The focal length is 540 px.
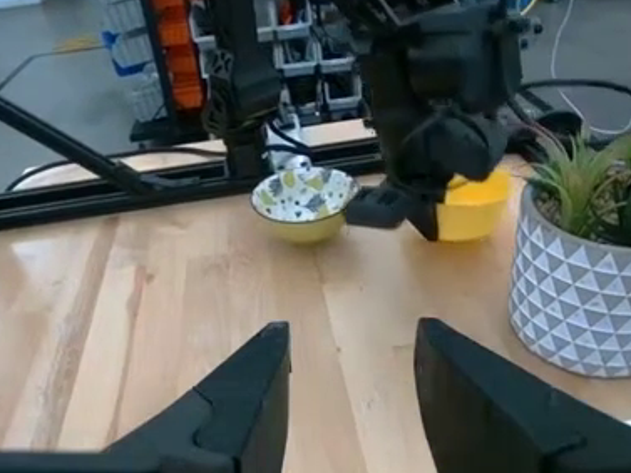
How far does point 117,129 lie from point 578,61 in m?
2.608

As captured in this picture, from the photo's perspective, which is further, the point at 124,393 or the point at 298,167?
the point at 298,167

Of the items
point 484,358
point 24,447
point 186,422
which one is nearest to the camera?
point 186,422

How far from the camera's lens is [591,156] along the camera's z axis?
1.234 ft

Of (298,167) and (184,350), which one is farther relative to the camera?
(298,167)

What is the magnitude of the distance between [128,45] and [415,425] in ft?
8.661

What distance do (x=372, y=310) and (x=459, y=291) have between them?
86 mm

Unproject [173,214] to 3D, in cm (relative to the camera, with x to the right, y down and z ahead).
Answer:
(-18.2, -2.7, 68.6)

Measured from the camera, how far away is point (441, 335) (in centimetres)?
9.7

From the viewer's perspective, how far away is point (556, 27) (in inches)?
145.75

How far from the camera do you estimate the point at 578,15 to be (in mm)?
3912

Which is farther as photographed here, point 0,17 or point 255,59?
point 0,17

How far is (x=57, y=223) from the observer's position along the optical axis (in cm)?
69.3

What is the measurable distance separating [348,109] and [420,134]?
1930mm

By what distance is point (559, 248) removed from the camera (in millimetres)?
382

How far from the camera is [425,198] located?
1.605ft

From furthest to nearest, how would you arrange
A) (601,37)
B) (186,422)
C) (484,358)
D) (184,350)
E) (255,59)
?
(601,37)
(255,59)
(184,350)
(484,358)
(186,422)

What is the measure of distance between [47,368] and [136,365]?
0.085 meters

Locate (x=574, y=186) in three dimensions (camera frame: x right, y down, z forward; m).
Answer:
(0.178, -0.034, 0.379)

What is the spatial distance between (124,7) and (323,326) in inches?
97.51

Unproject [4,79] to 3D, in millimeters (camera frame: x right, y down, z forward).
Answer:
(-2124, -1073, 3615)

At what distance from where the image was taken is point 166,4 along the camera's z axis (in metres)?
2.360

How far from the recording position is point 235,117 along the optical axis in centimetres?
64.4
